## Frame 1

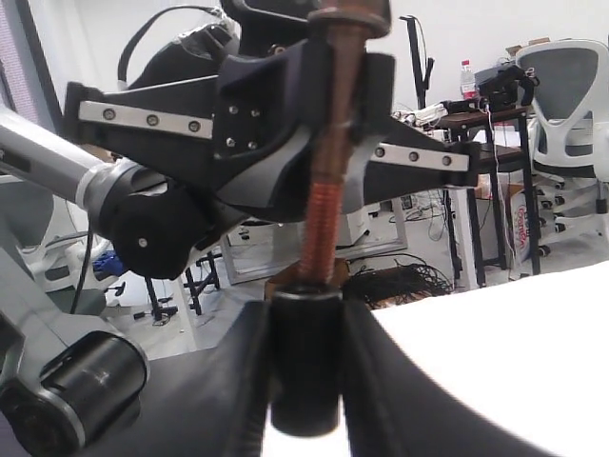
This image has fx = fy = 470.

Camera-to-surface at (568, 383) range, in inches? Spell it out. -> eighteen inches
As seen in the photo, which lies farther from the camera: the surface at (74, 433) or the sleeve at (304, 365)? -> the surface at (74, 433)
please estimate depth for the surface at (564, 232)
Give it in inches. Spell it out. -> ninety-nine inches
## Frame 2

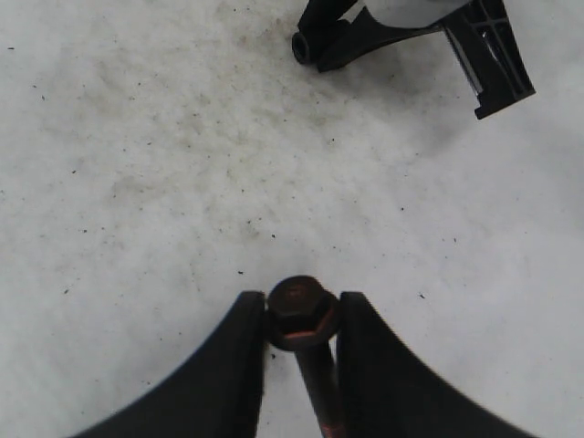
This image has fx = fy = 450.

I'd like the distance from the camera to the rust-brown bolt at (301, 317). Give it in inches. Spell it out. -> four inches
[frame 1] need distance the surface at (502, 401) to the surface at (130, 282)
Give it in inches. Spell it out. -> one hundred fourteen inches
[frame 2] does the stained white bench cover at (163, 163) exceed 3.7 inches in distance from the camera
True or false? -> true
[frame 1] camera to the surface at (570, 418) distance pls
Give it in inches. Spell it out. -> seventeen inches
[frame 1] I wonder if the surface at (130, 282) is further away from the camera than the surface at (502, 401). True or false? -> true
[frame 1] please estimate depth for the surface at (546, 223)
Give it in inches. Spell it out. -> one hundred five inches
